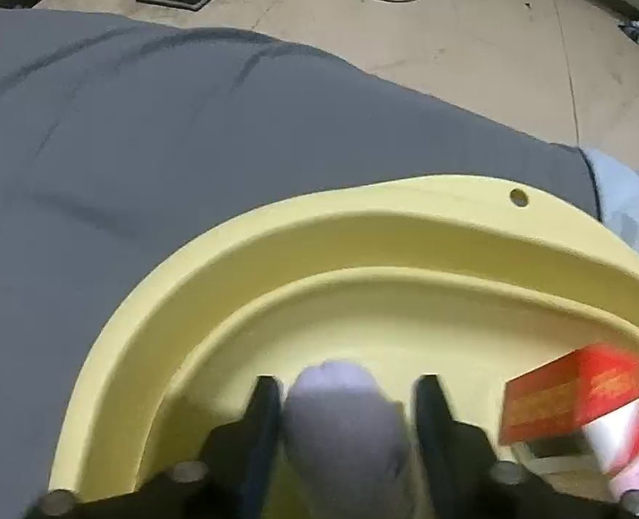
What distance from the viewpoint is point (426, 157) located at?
192 millimetres

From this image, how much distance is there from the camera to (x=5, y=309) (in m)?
0.144

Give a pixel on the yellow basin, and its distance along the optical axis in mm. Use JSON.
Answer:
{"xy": [421, 212], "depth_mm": 135}

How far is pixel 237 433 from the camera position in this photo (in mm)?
92

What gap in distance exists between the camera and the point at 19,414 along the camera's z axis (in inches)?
5.05

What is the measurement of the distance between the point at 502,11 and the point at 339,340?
1.359 metres

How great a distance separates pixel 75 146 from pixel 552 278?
205 mm

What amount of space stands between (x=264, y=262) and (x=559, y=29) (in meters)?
1.470

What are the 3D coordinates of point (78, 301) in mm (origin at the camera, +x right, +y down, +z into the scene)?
(-91, 15, 150)

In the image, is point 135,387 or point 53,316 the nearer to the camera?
point 135,387

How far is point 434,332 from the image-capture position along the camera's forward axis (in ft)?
0.476

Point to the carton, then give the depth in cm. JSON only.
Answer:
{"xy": [581, 400], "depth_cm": 9.3}

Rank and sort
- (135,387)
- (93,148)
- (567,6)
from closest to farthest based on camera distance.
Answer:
(135,387) < (93,148) < (567,6)

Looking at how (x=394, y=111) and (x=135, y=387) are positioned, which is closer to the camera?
(x=135, y=387)

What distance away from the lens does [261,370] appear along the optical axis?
0.457 ft

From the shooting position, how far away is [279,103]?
0.650ft

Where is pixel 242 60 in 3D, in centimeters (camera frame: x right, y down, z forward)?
(-4.0, -10.2, 20.9)

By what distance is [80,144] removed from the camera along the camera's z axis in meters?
0.178

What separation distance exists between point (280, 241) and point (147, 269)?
6.0 centimetres

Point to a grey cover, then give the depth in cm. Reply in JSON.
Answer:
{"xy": [59, 197], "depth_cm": 16.6}
